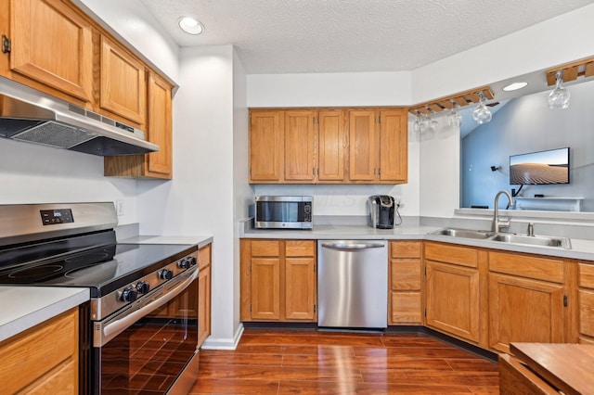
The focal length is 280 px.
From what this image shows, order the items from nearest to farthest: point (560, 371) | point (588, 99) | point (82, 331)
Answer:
1. point (560, 371)
2. point (82, 331)
3. point (588, 99)

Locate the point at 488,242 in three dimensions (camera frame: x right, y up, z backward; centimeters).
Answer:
(143, -34, -211)

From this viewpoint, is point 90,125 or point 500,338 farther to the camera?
point 500,338

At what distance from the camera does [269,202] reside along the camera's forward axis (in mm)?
2715

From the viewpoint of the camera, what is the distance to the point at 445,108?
112 inches

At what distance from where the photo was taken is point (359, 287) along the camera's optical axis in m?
2.56

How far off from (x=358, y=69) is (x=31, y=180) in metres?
2.72

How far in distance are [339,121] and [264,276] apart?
1726mm

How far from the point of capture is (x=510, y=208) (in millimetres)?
2873

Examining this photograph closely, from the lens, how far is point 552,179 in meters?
2.72

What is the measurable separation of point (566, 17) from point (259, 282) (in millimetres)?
3064

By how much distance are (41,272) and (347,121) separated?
2631 mm

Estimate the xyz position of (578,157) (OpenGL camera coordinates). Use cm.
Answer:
(255, 36, -256)

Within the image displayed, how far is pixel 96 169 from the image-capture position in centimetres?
195

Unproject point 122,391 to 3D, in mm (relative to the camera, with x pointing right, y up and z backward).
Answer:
(-684, -764, -1112)

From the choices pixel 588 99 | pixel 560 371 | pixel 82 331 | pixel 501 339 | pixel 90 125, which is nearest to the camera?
pixel 560 371

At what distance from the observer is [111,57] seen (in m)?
1.64

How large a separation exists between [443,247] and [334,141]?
143cm

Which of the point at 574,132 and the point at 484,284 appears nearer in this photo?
the point at 484,284

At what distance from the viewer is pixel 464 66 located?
2.50 metres

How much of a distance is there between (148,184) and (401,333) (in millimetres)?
2603

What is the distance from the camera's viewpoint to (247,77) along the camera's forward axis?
2.97 meters

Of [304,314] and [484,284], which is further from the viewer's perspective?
[304,314]
